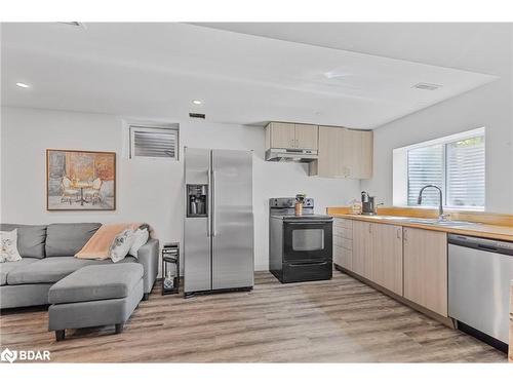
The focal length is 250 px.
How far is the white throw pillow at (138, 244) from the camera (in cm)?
296.7
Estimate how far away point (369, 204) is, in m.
3.943
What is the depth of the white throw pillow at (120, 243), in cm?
281.1
